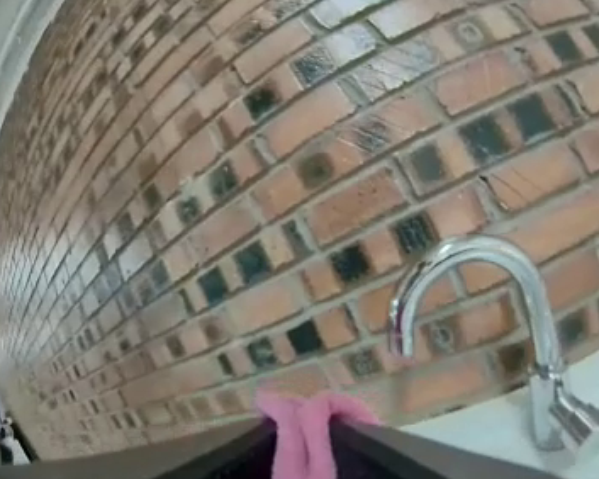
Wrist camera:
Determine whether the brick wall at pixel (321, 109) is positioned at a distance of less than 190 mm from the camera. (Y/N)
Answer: N
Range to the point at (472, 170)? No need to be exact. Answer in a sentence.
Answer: The point at (472, 170) appears at a camera distance of 246 mm.
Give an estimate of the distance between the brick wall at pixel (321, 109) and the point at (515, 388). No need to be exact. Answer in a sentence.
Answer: Between the brick wall at pixel (321, 109) and the point at (515, 388), the distance is 418 mm.
